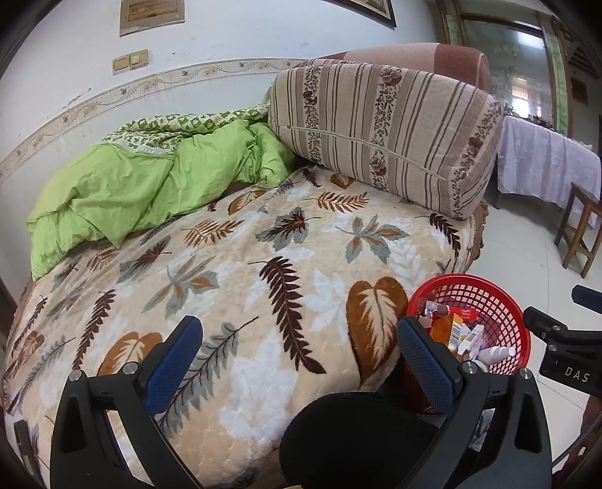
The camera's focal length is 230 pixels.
Find the difference in distance from the camera, the point at (x=331, y=106) versus the striped cushion @ (x=383, y=132). (in cm)
8 cm
Give me the direct distance from the point at (x=211, y=255) to the striped cushion @ (x=383, y=132). (in cm)
51 cm
How far away does the rumpled green quilt @ (x=123, y=189) sit from the point where this was shot in cm?
53 cm
I'd like the distance from the camera to the point at (x=251, y=409). (in cm)
20 cm
What is the distance between the camera and the point at (x=211, y=255) in cm?
45 cm
